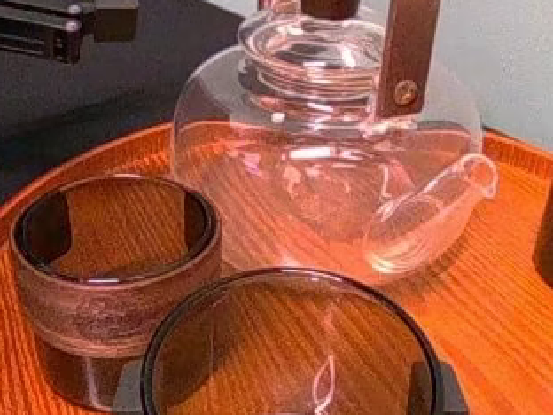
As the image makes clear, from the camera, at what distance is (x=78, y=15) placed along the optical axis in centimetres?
27.7

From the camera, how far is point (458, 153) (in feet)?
0.930

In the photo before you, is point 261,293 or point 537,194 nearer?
point 261,293

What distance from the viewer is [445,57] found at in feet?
1.579

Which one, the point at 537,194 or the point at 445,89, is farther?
the point at 537,194

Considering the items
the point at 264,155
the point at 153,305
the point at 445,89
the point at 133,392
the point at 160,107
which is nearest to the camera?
the point at 133,392

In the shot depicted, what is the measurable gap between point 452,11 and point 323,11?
20.3 cm

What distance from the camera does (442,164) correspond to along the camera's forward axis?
0.902ft

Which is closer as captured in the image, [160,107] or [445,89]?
[445,89]

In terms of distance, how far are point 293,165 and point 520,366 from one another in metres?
0.117

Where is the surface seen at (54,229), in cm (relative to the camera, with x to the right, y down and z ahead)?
(-8.3, 0.8, 26.0)

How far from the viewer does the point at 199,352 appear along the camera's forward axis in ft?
0.612

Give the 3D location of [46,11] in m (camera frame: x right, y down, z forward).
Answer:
(-0.092, -0.079, 0.275)

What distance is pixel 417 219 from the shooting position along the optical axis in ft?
0.880

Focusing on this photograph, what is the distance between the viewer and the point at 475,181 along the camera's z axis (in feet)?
0.800

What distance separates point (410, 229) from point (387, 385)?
9.7 centimetres

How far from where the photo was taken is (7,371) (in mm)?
260

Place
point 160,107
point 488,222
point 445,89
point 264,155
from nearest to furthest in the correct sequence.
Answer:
point 264,155
point 445,89
point 488,222
point 160,107

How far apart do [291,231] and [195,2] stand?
0.447 metres

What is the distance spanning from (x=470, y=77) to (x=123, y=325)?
333 millimetres

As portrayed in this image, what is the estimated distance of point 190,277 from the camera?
0.737ft

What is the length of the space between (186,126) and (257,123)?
0.130 feet

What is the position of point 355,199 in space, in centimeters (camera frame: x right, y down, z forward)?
(3.1, -0.3, 27.4)
